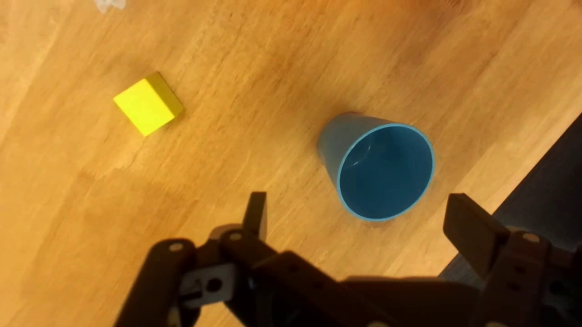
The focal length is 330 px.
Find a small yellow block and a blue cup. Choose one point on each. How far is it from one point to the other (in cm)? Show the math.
Small yellow block: at (148, 102), depth ≈ 24.4 cm
Blue cup: at (376, 155), depth ≈ 31.8 cm
Difference across the image ≈ 18.9 cm
Depth difference = 31.8 − 24.4 = 7.4 cm
Distance = √(difference across the image² + depth difference²) = √(18.9² + 7.4²) = 20.3 cm
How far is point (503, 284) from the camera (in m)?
0.085
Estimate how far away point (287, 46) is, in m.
0.279
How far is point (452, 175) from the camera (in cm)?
36.5
